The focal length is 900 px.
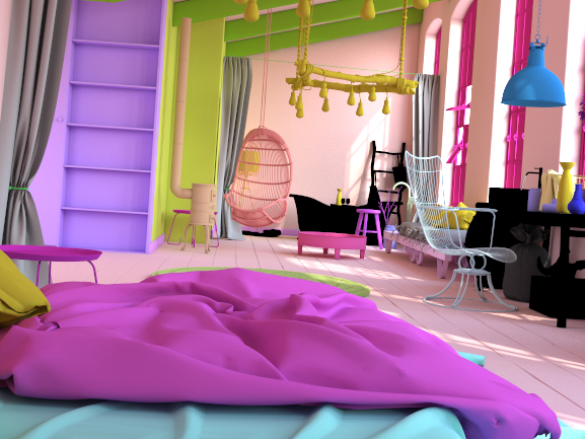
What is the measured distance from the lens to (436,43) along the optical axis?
15.2 meters

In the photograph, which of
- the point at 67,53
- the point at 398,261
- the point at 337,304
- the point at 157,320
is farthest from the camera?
the point at 398,261

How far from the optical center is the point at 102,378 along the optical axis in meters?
2.52

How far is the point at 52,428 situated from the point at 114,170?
8.10 m

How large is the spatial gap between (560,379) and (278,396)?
2.48m

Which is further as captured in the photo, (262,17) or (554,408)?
(262,17)

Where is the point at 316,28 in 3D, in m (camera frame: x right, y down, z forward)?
(0.42, -3.27, 15.34)

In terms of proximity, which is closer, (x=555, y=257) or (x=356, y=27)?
(x=555, y=257)

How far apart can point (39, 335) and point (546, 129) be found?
7284 mm

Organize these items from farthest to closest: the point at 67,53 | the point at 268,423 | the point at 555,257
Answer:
1. the point at 67,53
2. the point at 555,257
3. the point at 268,423

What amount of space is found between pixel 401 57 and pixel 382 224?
4065 millimetres

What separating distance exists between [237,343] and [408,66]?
13.4m

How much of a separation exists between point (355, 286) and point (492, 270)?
1.78 m

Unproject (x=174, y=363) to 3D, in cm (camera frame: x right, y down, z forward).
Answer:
(-33, 41, 256)

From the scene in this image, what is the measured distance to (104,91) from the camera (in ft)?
33.4

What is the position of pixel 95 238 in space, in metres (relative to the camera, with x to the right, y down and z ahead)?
(-2.26, 0.22, 10.26)

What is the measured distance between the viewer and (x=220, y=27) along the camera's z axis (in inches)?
480

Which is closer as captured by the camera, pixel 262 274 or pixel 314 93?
pixel 262 274

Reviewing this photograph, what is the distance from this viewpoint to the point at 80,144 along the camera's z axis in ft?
33.5

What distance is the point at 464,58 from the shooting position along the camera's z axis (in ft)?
43.5

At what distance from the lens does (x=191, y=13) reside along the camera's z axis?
11.2 meters

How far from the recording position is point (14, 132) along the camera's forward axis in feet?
17.7

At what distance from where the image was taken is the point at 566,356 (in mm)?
5322
